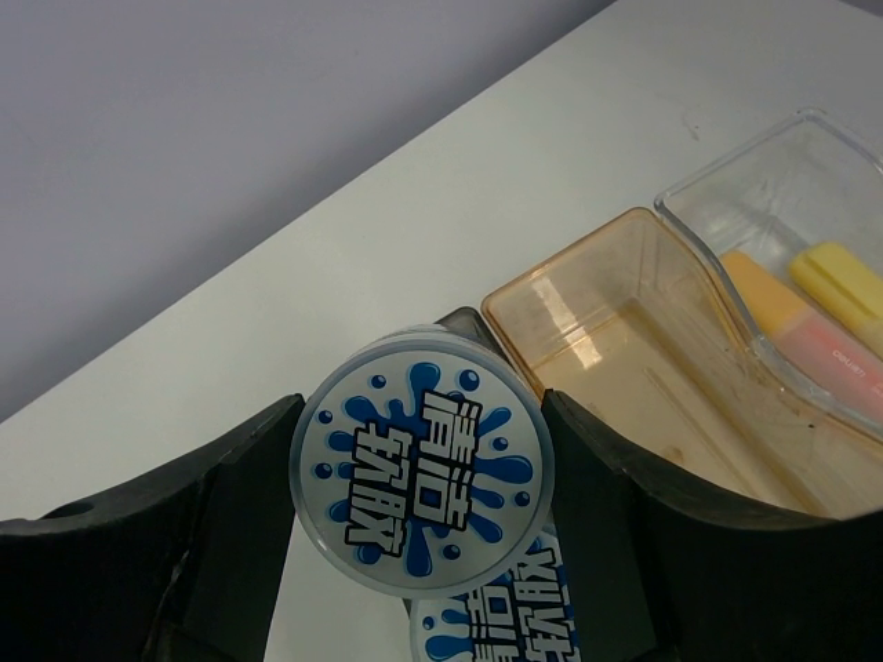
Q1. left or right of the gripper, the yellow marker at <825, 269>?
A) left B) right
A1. B

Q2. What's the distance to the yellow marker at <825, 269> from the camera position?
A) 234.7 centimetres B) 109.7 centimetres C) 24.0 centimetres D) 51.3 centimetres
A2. C

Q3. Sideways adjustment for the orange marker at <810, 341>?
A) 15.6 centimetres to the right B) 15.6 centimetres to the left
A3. A

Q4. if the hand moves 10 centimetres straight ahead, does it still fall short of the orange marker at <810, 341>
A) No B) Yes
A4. A

